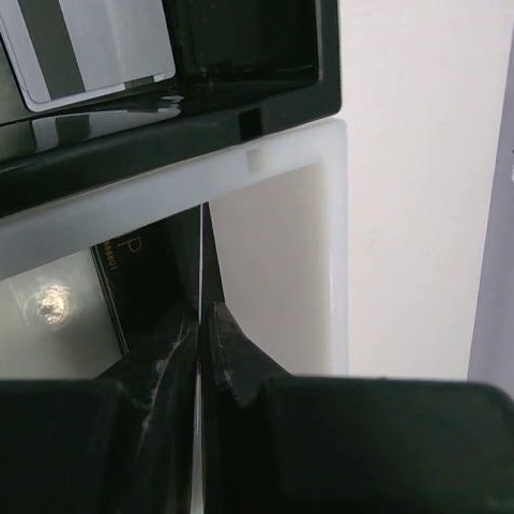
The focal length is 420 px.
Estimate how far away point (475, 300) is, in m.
0.406
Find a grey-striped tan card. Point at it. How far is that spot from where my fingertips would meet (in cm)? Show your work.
Where the fingertips would meet: at (198, 306), depth: about 14.9 cm
Grey-striped tan card: at (76, 50), depth: about 14.1 cm
Ahead = object depth - fingertip depth = 14.1 - 14.9 = -0.8 cm
Right of the fingertips: about -4.1 cm
Down from the fingertips: about -8.7 cm
Straight-line distance = sqrt(ahead^2 + right^2 + down^2) = sqrt((-0.8)^2 + (-4.1)^2 + (-8.7)^2) = 9.7 cm
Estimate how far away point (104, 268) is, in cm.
17.0
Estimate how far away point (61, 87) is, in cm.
14.2
